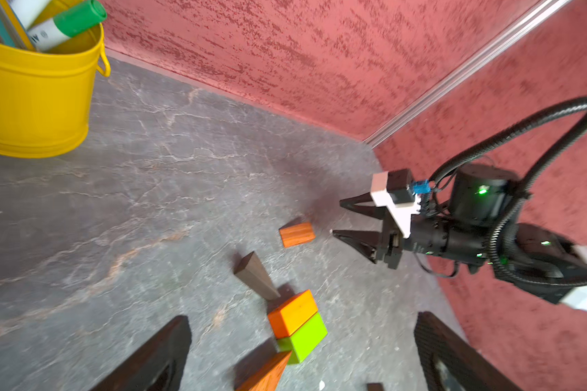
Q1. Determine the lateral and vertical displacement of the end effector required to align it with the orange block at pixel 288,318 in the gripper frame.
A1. Move the gripper 0.018 m to the left and 0.171 m down.

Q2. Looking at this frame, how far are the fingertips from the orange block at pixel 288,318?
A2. Distance is 0.215 m.

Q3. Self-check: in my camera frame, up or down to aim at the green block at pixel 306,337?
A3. Direction: down.

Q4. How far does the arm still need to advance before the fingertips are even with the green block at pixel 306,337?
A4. It's 0.122 m.

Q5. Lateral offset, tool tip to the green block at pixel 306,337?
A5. Best guess: 0.005 m to the right.

